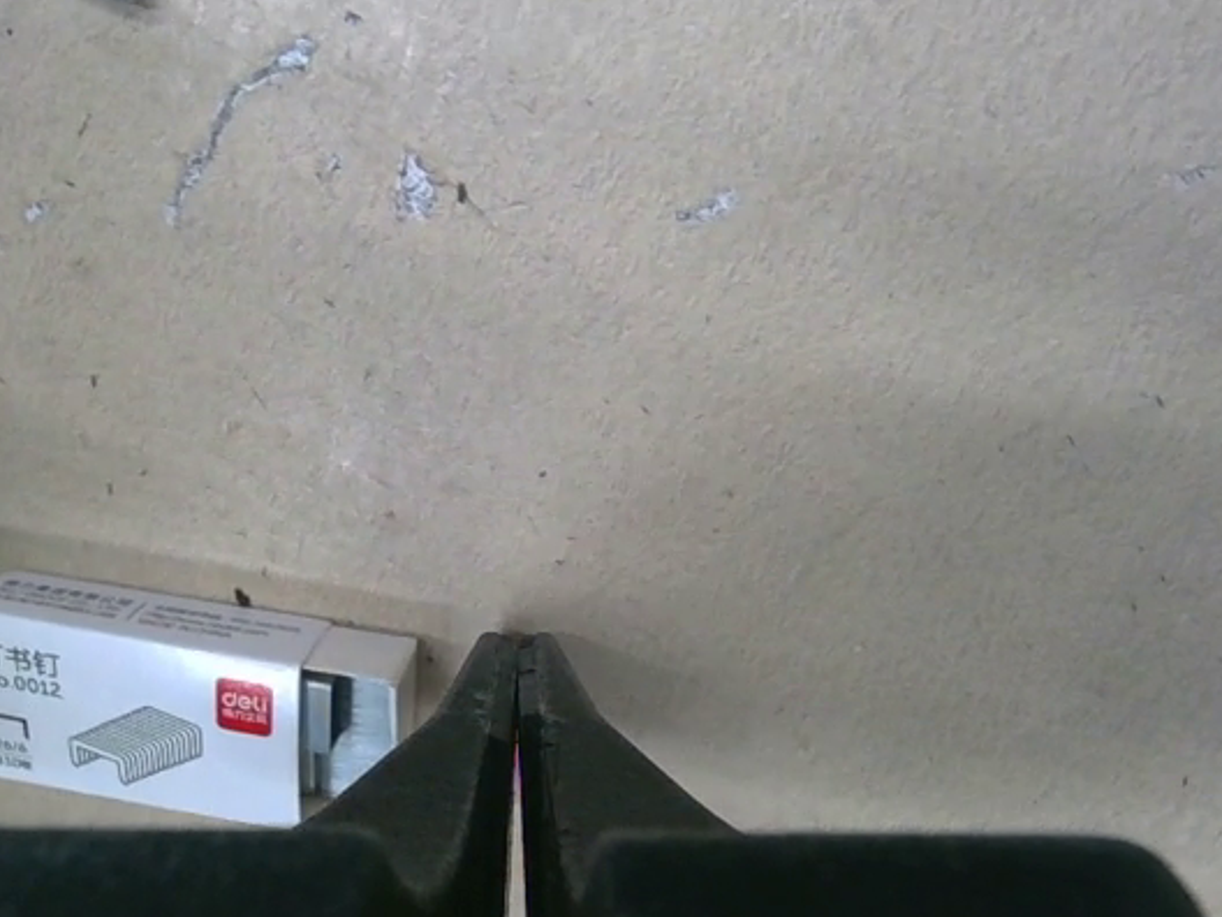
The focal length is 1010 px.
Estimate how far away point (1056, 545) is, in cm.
13.3
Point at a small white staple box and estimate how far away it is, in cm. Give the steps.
Position in the image: (172, 702)
Opposite edges: (161, 806), (194, 600)
Size in the image = √((194 − 161)² + (806 − 600)²) = 209 px
True size ≈ 3.2 cm
Depth = focal length × true size ÷ size in the image = 1010 × 3.2 ÷ 209 = 15.5 cm
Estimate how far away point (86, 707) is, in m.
0.149
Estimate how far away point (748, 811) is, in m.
0.158
